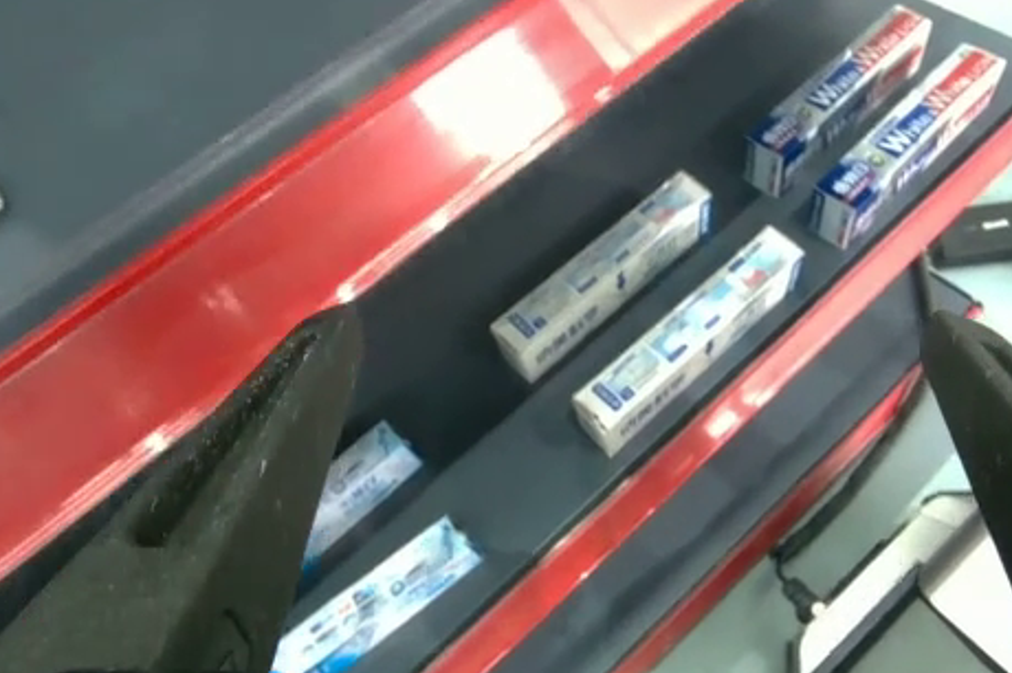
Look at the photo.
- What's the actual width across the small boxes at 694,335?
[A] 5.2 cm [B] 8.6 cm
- [A]
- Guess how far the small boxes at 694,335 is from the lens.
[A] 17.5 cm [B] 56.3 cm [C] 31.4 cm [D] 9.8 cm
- [B]
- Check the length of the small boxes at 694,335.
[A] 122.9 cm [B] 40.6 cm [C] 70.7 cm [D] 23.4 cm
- [D]
